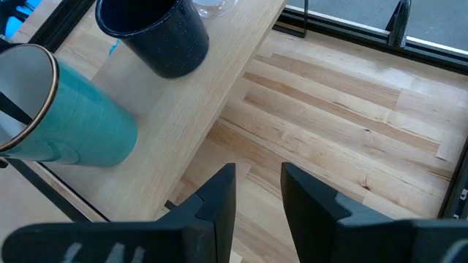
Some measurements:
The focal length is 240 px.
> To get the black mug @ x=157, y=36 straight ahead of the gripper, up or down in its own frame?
Up.
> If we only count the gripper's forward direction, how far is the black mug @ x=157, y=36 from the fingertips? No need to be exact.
Around 15 centimetres.
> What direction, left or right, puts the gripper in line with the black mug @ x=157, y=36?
Left.
